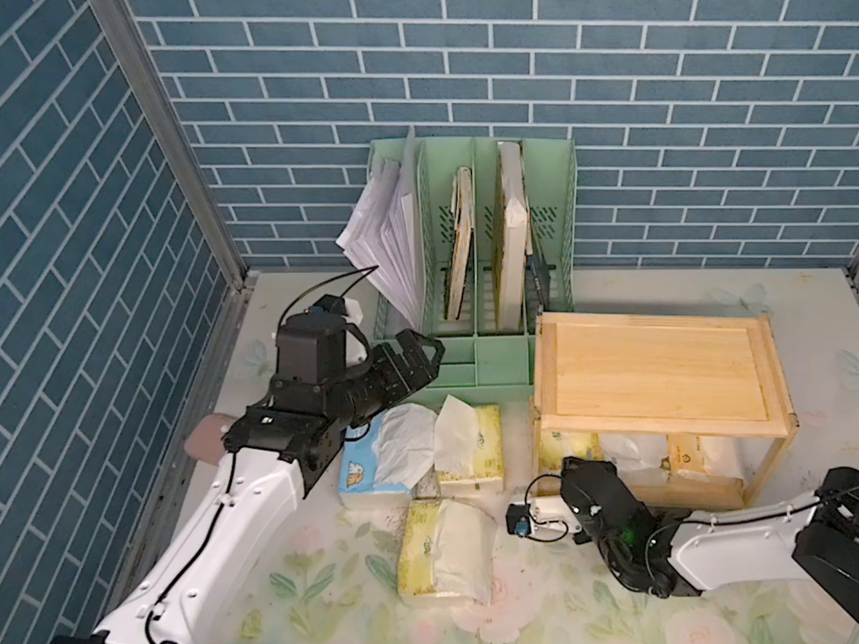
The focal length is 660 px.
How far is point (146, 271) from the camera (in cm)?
99.3
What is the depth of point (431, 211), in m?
1.149
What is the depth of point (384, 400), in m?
0.736
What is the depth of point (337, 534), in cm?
91.2
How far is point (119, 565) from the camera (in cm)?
92.4
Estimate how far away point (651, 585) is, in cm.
67.7
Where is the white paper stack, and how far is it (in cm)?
(382, 233), 92.3 cm
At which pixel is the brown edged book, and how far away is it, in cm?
(464, 233), 101.1 cm
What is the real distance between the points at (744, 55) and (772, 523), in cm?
69.4
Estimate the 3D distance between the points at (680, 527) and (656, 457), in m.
0.234
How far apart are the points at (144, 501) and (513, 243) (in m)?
0.676
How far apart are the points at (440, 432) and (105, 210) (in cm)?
54.5
